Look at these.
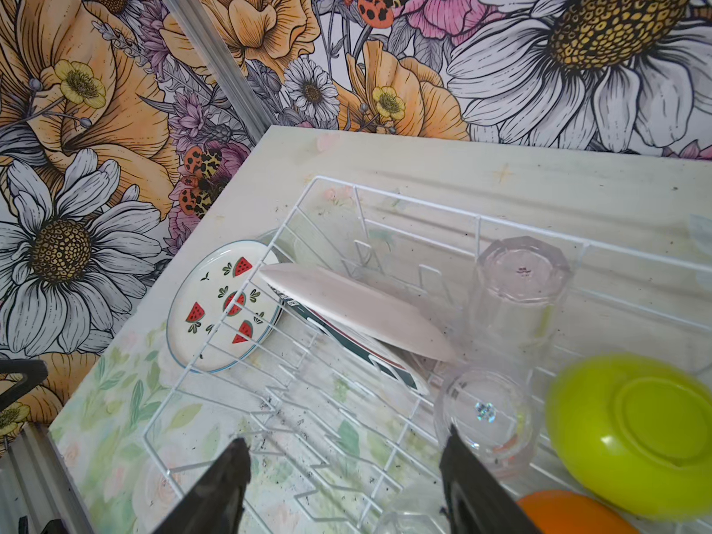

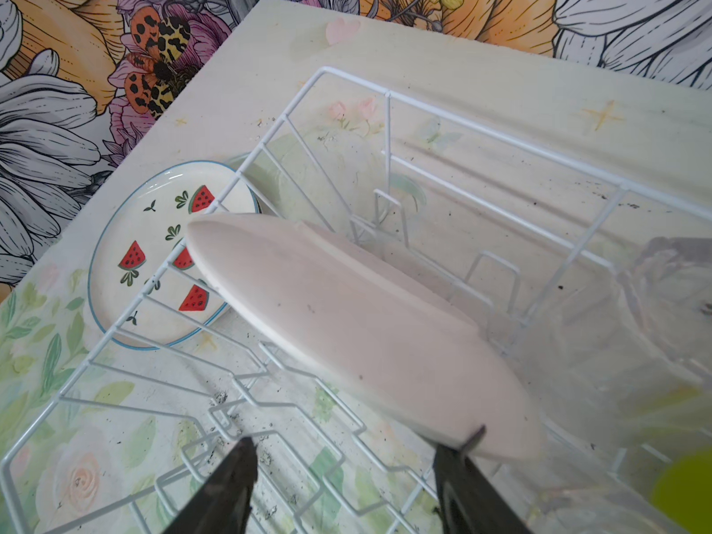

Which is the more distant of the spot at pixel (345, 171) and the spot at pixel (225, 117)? The spot at pixel (225, 117) is the farther one.
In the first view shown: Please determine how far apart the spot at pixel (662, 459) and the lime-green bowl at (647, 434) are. Somewhere around 0.013m.
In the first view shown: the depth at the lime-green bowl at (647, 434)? Somewhere near 0.196m.
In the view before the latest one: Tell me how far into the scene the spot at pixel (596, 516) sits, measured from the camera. Close to 0.201m.
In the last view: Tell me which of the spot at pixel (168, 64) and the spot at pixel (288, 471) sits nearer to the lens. Closer: the spot at pixel (288, 471)
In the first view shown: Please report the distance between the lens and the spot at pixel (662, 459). I'd estimate 0.188m.
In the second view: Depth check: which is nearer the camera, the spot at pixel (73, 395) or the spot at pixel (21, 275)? the spot at pixel (73, 395)
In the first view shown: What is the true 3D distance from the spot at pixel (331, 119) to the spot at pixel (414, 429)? It comes to 0.559m.
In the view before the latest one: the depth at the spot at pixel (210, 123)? The spot at pixel (210, 123) sits about 0.655m away.
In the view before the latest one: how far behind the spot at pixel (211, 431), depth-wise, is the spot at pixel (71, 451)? The spot at pixel (71, 451) sits 0.060m further back.
